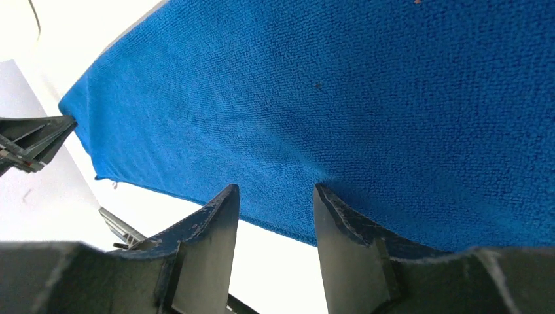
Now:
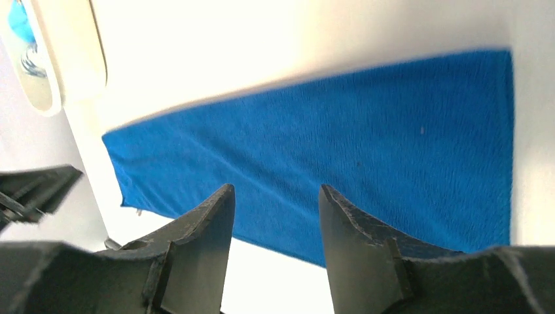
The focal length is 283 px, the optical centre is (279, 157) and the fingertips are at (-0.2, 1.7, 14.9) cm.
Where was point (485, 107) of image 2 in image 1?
out of view
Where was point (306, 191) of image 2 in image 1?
[257, 138]
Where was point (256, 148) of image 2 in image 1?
[191, 85]
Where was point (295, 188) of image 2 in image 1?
[243, 135]
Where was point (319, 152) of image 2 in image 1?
[265, 75]
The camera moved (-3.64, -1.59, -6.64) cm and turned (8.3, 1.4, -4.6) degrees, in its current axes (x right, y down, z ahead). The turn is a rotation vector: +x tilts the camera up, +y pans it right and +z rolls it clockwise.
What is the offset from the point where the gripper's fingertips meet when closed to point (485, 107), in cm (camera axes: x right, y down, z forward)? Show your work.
Match in image 1: out of view, so can't triangulate
Estimated depth ≈ 13.1 cm
Right of the camera ≈ 9.7 cm
Down from the camera ≈ -2.3 cm
From the fingertips = (right, down, depth) − fingertips = (9.7, -2.3, 13.1) − (-0.2, 1.7, 14.9) = (9.9, -4.0, -1.8) cm
Would the fingertips close on that exact spot? no
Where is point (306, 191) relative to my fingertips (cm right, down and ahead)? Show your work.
Match in image 1: (257, 138)
Lens distortion: small
Without the rotation = (257, 138) rotated by (-8.3, -1.4, 4.6) degrees = (250, 177)
Disparity in x = 250 − 306 = -56 px
Pixels from centre = 250 − 279 = -29 px
Depth = (focal length × move right − pixels from centre × move ahead) ÷ disparity = (283 × (-3.64) − (-29) × (-6.64)) ÷ (-56) = (-1030.12 − 192.56) ÷ (-56) = -1222.68 ÷ (-56) = 21.8 cm
Right of the camera = (x − centre x) × depth ÷ focal length = (306 − 279) × 21.8 ÷ 283 = 2.1 cm
Down from the camera = (y − centre y) × depth ÷ focal length = (191 − 157) × 21.8 ÷ 283 = 2.6 cm
From the fingertips = (right, down, depth) − fingertips = (2.1, 2.6, 21.8) − (-0.2, 1.7, 14.9) = (2.3, 0.9, 6.9) cm
Would the fingertips close on that exact spot? no
